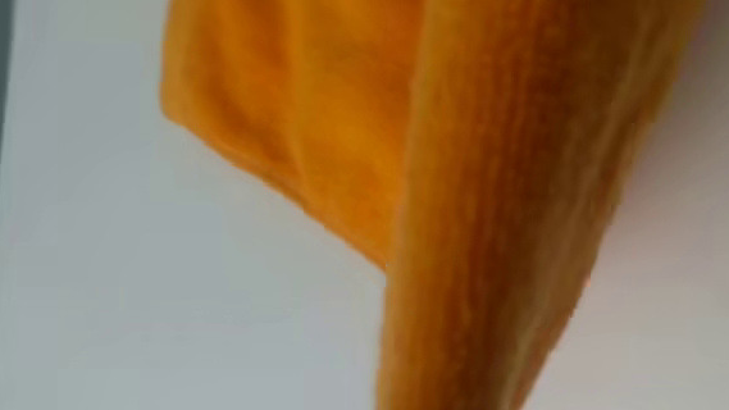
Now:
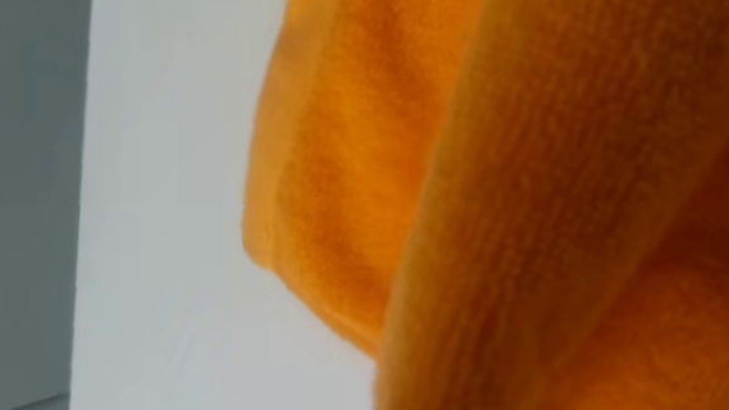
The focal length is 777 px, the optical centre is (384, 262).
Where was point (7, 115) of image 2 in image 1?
out of view
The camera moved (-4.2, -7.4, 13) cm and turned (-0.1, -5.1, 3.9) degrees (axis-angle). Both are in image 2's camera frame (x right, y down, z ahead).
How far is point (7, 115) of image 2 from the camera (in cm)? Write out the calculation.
Same point in image 1: out of view, so can't triangulate
Depth ≈ 38.5 cm
